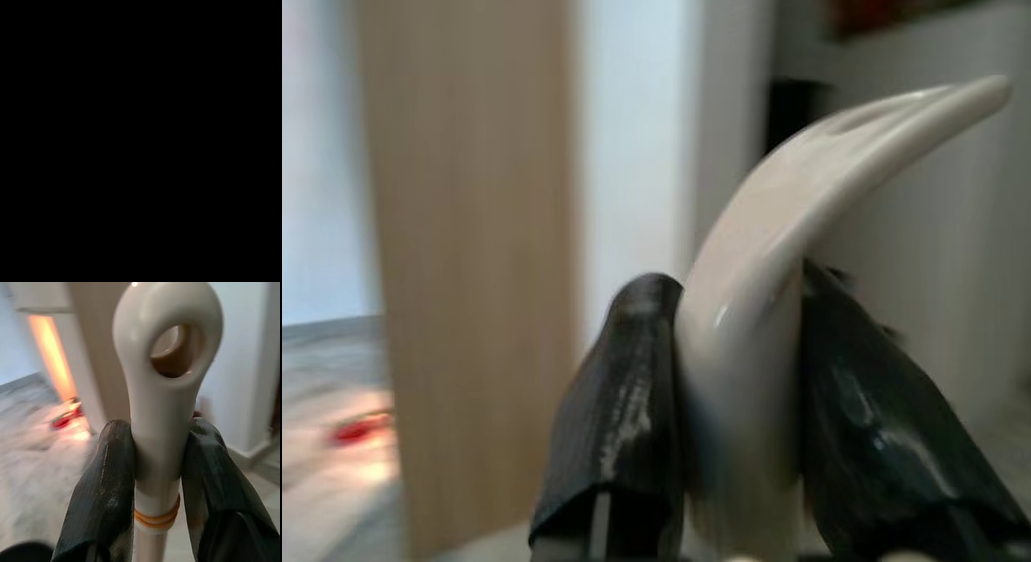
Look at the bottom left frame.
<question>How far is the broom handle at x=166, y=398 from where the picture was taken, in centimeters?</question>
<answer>It's 6.7 cm away.</answer>
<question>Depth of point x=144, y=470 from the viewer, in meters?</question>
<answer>Around 0.086 m.</answer>
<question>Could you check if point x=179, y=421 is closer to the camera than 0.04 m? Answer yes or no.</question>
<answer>no</answer>
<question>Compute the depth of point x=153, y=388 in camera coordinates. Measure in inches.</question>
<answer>Close to 2.6 in.</answer>
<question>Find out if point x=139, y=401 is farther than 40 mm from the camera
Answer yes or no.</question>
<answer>yes</answer>
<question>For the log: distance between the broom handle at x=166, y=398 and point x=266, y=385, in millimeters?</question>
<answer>About 911 mm apart.</answer>
